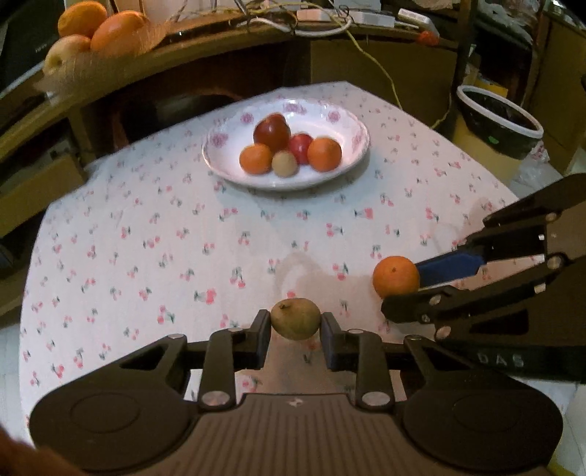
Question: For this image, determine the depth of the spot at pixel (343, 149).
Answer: 0.289m

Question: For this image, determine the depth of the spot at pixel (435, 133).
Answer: 0.329m

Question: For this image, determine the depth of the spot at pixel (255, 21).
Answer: 0.336m

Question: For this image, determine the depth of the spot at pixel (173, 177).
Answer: 0.291m

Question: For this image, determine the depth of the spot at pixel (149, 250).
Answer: 0.229m

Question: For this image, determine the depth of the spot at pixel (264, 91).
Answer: 0.459m

